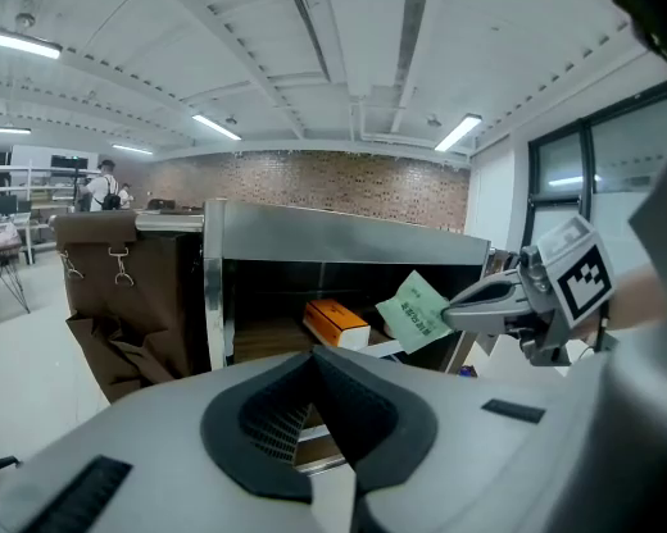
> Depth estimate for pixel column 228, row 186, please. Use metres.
3.547 m
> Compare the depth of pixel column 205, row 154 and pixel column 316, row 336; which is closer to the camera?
Pixel column 316, row 336
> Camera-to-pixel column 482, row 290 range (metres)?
0.223 m
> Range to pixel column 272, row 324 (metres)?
0.500 m
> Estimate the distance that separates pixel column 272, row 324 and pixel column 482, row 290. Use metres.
0.471 m
